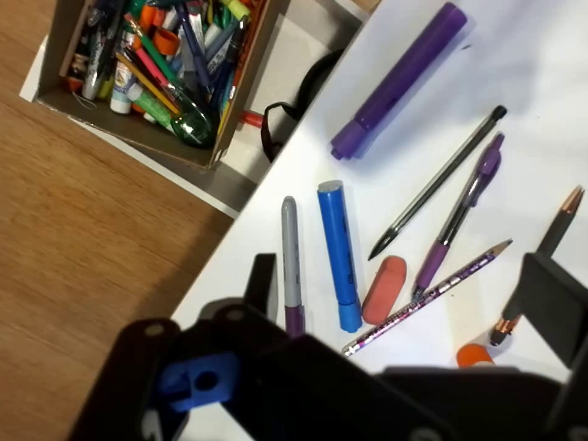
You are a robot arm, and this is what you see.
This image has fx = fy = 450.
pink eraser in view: yes
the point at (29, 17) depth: 1.01 m
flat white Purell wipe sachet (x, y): flat white Purell wipe sachet not visible
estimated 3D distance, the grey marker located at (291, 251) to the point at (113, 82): 0.36 m
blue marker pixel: (337, 245)
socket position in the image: can't see any socket
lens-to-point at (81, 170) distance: 1.11 m
